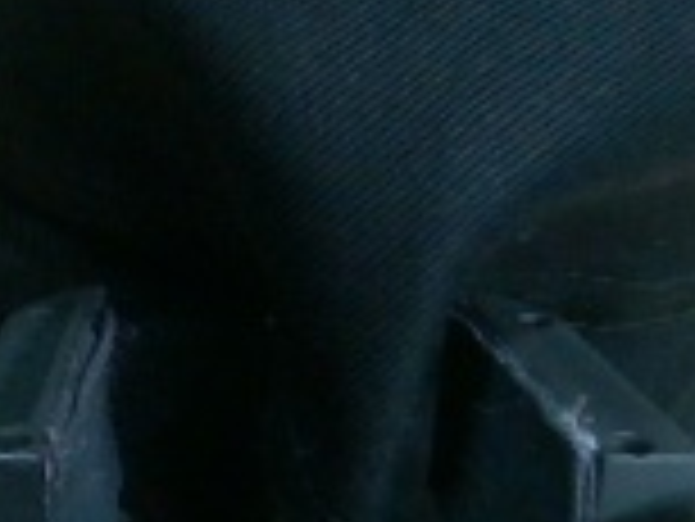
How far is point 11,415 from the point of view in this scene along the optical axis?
0.078 m

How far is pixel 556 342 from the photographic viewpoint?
0.098 metres

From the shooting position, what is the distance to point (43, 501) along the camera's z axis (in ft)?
0.240

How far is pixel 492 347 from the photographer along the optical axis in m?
0.097

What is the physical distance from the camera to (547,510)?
0.274ft
